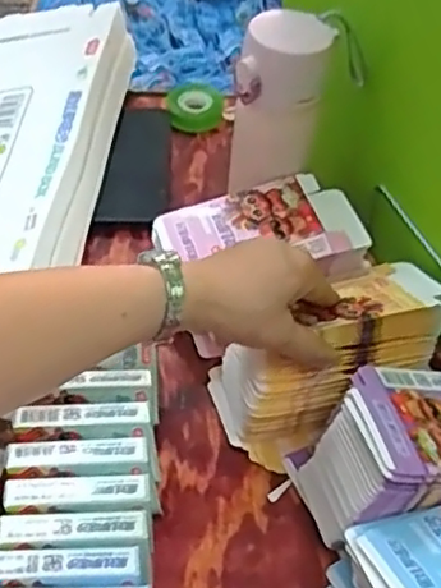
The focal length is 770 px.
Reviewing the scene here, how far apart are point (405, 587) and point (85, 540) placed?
188 millimetres

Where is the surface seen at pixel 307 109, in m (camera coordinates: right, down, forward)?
(0.062, -0.133, 0.601)

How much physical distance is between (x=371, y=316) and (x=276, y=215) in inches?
4.75

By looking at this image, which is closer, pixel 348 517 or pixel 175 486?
pixel 348 517

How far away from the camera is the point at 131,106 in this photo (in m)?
0.83

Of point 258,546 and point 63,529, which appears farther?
point 258,546

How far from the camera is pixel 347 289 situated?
0.60m

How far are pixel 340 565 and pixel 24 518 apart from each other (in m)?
0.21

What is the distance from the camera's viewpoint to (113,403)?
51.0cm

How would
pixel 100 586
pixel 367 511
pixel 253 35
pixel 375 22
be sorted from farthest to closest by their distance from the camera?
1. pixel 375 22
2. pixel 253 35
3. pixel 367 511
4. pixel 100 586

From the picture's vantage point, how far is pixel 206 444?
565mm

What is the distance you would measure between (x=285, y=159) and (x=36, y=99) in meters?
0.27

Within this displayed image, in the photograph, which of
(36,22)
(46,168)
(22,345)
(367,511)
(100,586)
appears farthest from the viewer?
(36,22)

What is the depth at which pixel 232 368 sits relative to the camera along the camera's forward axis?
0.59 meters

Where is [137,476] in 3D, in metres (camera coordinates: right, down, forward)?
(-0.052, 0.115, 0.473)

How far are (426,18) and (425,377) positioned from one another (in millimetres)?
576

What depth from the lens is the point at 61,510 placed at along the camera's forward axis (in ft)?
1.49

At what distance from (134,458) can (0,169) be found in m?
0.33

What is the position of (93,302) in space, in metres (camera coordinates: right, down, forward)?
(-0.066, 0.005, 0.401)

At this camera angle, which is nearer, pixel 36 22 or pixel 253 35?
pixel 253 35

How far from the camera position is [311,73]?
58.3cm

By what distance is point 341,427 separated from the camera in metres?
0.49

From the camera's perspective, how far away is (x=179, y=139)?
798mm
